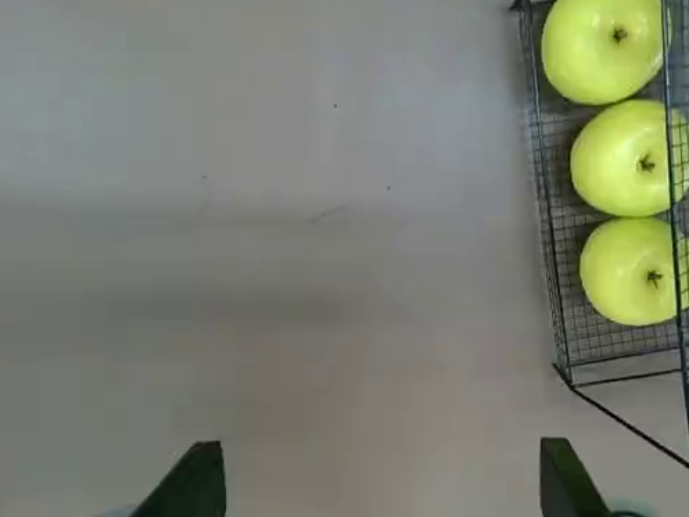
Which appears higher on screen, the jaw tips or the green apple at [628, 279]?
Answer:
the green apple at [628, 279]
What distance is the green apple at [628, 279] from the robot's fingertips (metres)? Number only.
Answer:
0.405
